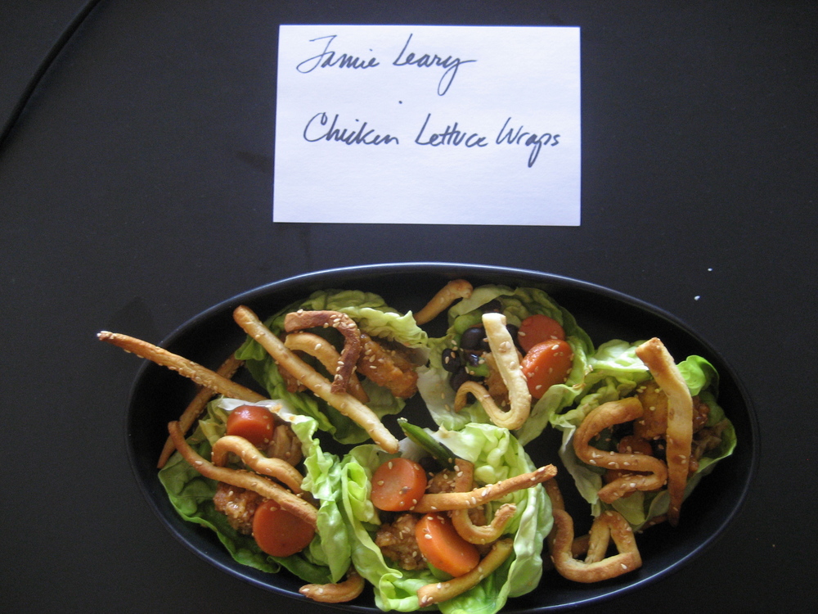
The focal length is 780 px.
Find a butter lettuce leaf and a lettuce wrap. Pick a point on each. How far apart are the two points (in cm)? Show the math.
Butter lettuce leaf: pixel (244, 546), depth ≈ 36.2 cm
Lettuce wrap: pixel (368, 324), depth ≈ 35.8 cm
Difference in the image plane ≈ 11.9 cm
Depth difference = 36.2 − 35.8 = 0.4 cm
Total distance = √(difference in the image plane² + depth difference²) = √(11.9² + 0.4²) = 11.9 cm
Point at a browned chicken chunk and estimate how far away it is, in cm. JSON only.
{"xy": [401, 542], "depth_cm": 34.8}
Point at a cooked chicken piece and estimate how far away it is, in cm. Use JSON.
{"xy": [387, 368], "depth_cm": 35.6}
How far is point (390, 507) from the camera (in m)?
0.346
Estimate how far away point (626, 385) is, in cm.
35.8
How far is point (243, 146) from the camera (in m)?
0.395
